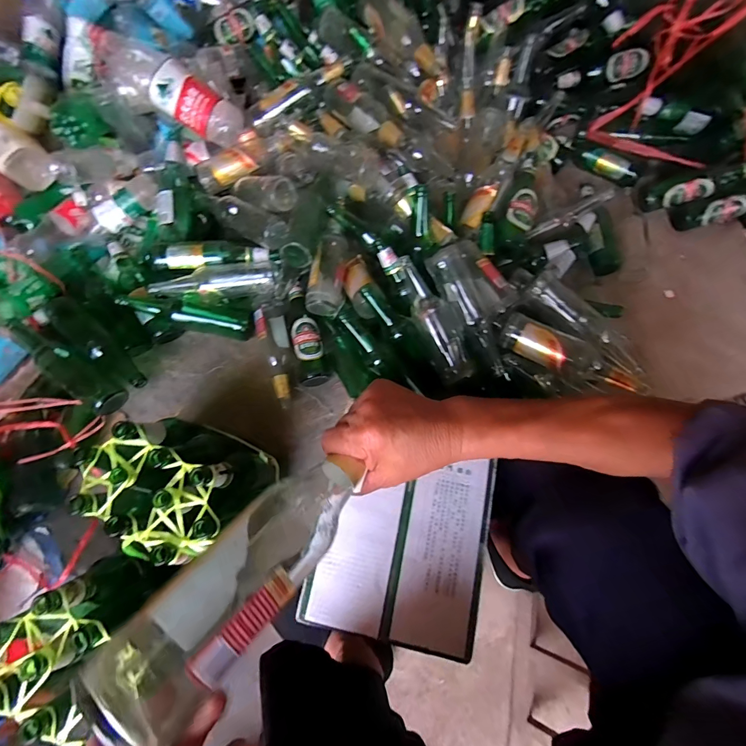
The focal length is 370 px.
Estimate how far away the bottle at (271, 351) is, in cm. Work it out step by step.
Opposite edges: (264, 310), (281, 404)
Real size ≈ 20.7 cm
Size in the image = sqrt((281 - 264)^2 + (404 - 310)^2) = 96 px
Distance from the camera = focal length * real size / size in the image = 370 * 20.7 / 96 = 79.8 cm
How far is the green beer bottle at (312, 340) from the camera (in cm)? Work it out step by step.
Opposite edges: (292, 287), (318, 385)
Real size ≈ 21.8 cm
Size in the image = sqrt((318 - 292)^2 + (385 - 287)^2) = 101 px
Distance from the camera = focal length * real size / size in the image = 370 * 21.8 / 101 = 79.9 cm
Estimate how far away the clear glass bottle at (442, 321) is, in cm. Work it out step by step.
Opposite edges: (404, 256), (464, 379)
Real size ≈ 26.9 cm
Size in the image = sqrt((464 - 404)^2 + (379 - 256)^2) = 137 px
Distance from the camera = focal length * real size / size in the image = 370 * 26.9 / 137 = 72.6 cm
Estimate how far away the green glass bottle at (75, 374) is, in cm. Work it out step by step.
Opposite edges: (10, 327), (121, 407)
Real size ≈ 26.9 cm
Size in the image = sqrt((121 - 10)^2 + (407 - 327)^2) = 137 px
Distance from the camera = focal length * real size / size in the image = 370 * 26.9 / 137 = 72.6 cm
